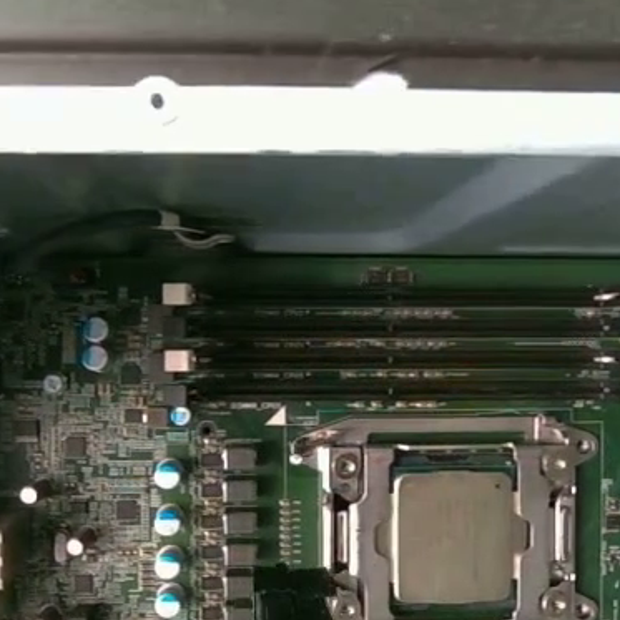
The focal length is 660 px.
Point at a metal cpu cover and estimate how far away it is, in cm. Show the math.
Pixel: (451, 534)
Edge pixels: (324, 531), (572, 531)
Apparent size = 572 - 324 = 248 px
Physical size ~ 8.1 cm
Distance from the camera = focal length * physical size / apparent size = 660 * 8.1 / 248 = 21.6 cm
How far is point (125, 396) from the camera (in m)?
0.216
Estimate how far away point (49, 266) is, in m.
0.215
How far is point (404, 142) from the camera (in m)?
0.068
